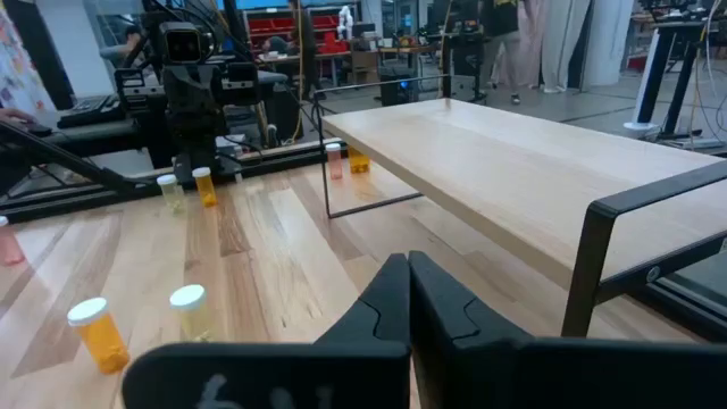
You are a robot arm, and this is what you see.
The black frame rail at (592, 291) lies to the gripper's right.
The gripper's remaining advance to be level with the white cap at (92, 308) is 14.8 cm.
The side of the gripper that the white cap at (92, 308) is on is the left.
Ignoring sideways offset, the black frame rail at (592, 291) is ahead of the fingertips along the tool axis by 3.0 cm.
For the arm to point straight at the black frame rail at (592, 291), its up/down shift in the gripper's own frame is 2.8 cm down.
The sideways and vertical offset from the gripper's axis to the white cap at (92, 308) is 23.2 cm left and 12.4 cm down.
